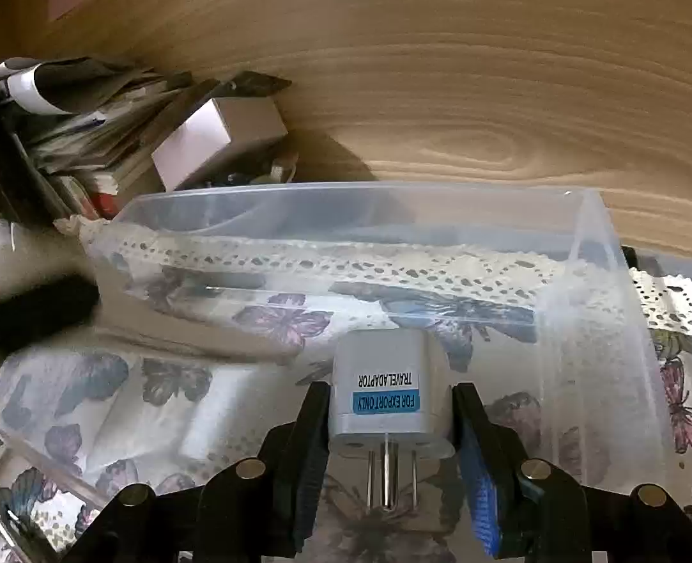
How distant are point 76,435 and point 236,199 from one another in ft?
0.549

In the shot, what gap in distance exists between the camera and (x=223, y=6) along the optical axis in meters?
0.228

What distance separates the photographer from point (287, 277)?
243mm

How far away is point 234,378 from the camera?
0.646ft

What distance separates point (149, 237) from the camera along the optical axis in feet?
0.776

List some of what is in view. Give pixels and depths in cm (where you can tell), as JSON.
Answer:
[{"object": "travel adaptor", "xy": [384, 400], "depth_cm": 8.8}, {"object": "clear bin", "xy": [592, 272]}]

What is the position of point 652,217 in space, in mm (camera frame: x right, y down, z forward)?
(215, -49, 215)

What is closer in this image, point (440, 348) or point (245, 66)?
point (440, 348)

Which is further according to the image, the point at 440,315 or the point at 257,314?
the point at 257,314

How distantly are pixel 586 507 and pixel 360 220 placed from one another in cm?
16.7

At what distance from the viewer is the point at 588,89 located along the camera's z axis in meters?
0.185

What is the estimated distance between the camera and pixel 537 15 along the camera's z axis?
0.169 m

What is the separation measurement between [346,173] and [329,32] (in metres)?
0.109

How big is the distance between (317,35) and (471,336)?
213 millimetres

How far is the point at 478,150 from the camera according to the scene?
0.805 feet

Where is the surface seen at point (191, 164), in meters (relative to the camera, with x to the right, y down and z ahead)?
(-0.103, -0.077, 0.239)

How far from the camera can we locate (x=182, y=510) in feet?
0.223
